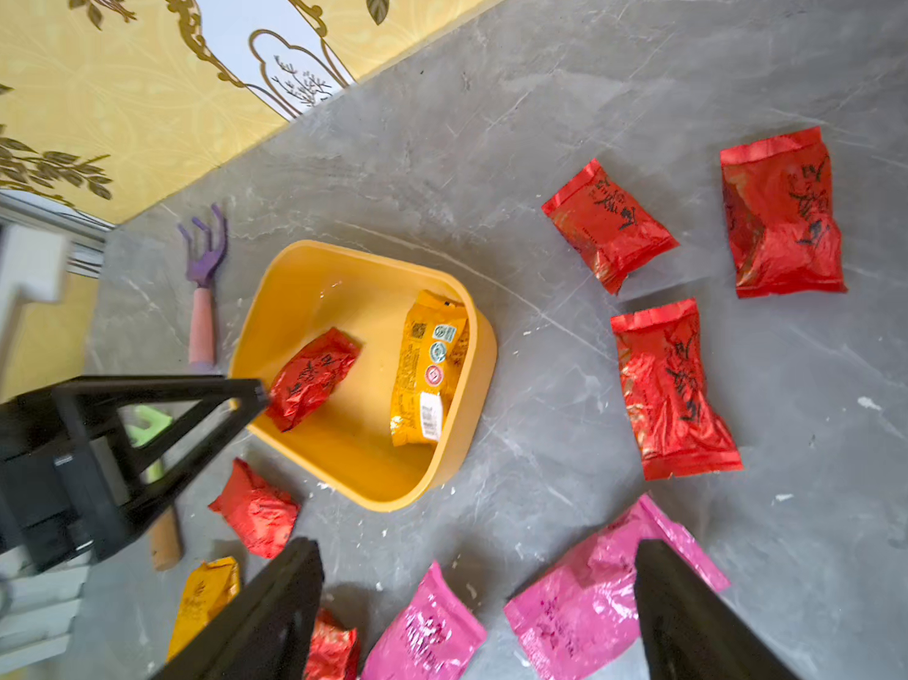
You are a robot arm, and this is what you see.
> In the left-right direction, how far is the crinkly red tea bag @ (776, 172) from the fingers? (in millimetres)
right 187
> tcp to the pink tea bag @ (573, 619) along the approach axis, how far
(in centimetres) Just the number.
8.4
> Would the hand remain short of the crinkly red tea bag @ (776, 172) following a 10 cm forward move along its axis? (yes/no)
Yes.
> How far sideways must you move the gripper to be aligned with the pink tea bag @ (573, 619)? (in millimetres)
right 60
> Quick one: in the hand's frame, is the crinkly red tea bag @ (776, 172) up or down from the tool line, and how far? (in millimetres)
up 53
